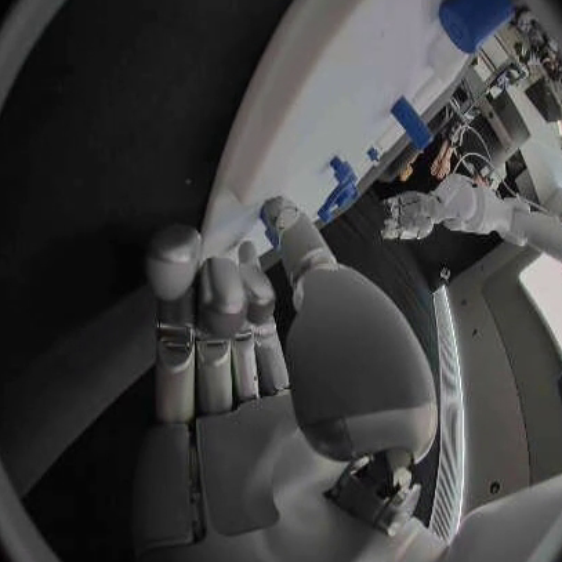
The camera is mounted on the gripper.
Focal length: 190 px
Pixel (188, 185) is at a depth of 3.1 in.
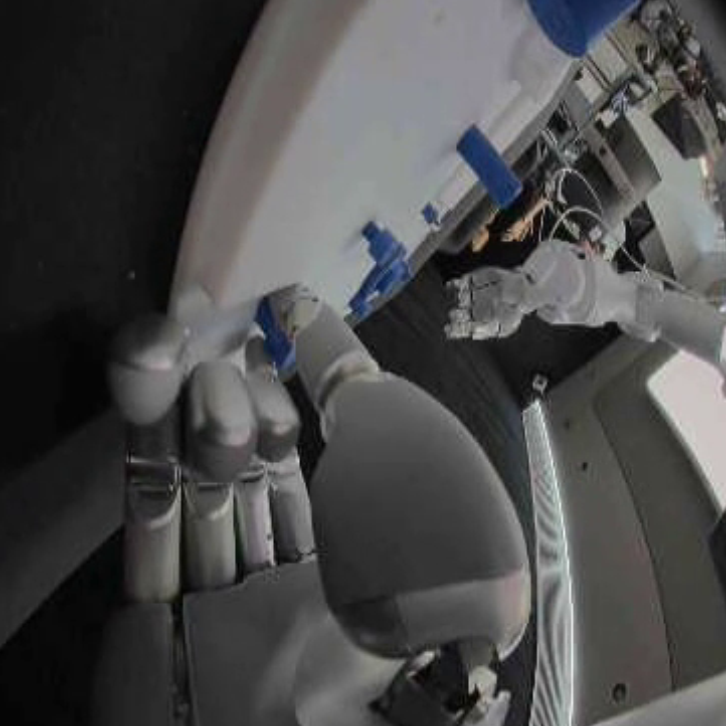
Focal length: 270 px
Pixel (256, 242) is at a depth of 2.7 in.
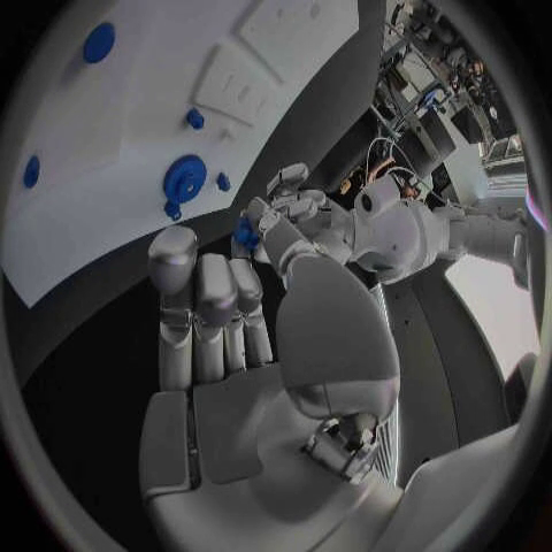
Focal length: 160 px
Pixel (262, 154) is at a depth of 10.6 in.
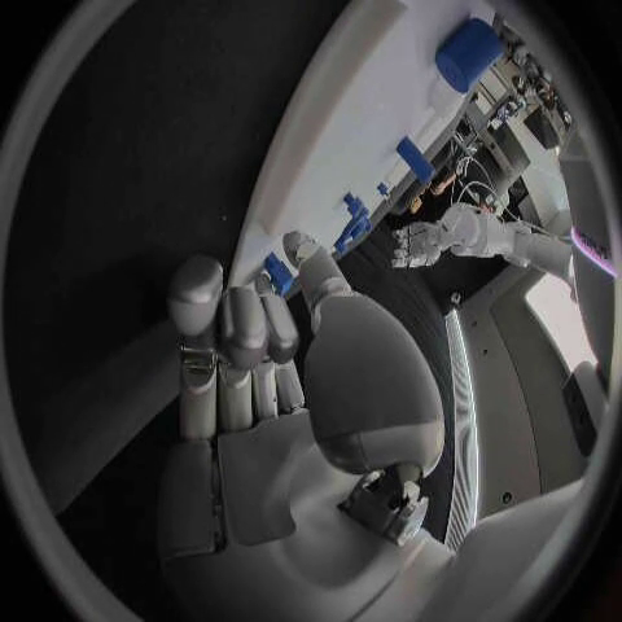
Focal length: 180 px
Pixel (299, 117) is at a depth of 2.2 in.
